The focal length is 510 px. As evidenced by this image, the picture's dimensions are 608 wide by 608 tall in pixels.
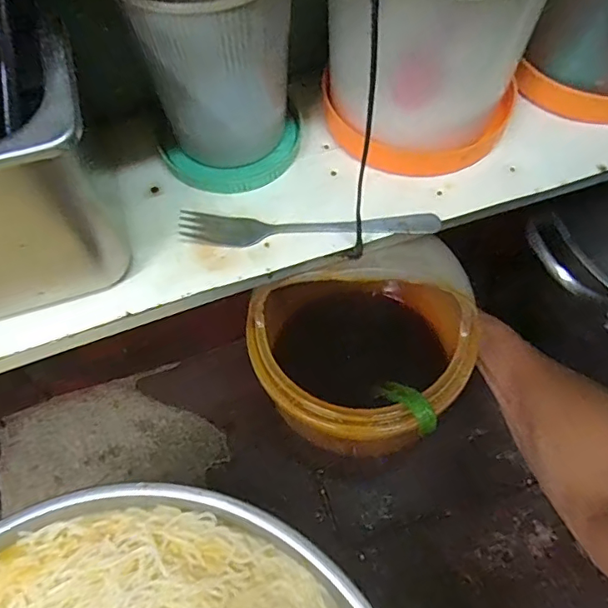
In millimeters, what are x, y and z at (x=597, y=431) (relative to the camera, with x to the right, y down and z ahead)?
(194, 84, 339)

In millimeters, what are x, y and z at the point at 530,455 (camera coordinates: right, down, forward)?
(172, 114, 388)

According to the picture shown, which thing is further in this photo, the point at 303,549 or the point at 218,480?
the point at 218,480

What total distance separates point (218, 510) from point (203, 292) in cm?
20.3

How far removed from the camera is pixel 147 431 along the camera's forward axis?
0.638m

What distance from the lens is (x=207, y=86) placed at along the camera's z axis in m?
0.294

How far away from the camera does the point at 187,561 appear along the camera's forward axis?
411mm

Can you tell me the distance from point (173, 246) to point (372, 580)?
1.429ft

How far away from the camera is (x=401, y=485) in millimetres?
598

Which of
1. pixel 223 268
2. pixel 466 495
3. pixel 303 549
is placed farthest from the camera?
pixel 466 495

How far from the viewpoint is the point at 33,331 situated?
328 millimetres

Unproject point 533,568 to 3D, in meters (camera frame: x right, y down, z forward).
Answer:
(0.242, 0.279, 0.542)

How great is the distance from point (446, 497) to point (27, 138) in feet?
1.816

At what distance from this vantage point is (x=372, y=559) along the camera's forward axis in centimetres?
57.2

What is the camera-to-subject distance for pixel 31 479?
618 mm

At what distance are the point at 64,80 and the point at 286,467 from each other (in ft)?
1.646

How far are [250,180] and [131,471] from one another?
0.411 meters

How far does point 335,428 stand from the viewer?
40.8 centimetres

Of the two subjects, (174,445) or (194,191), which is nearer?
(194,191)

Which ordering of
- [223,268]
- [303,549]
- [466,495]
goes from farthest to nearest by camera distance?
[466,495]
[303,549]
[223,268]

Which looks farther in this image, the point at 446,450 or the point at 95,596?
the point at 446,450

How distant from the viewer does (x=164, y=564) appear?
1.346ft
